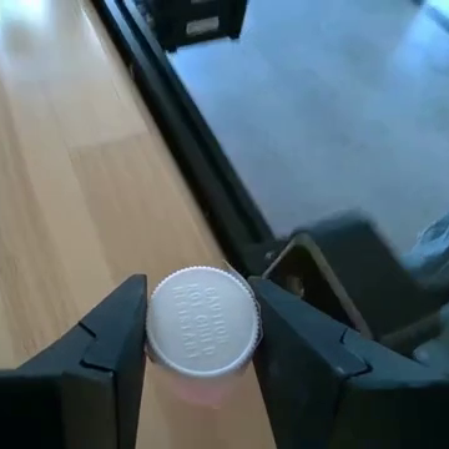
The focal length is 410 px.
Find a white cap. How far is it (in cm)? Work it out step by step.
Position in the image: (203, 319)
Edges: (202, 267), (202, 377)
Apparent size = 377 - 267 = 110 px
Actual size ≈ 2.7 cm
Depth = focal length · actual size / apparent size = 410 · 2.7 / 110 = 10.1 cm
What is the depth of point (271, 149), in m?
1.293
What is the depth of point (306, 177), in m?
1.241
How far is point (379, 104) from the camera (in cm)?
143.4
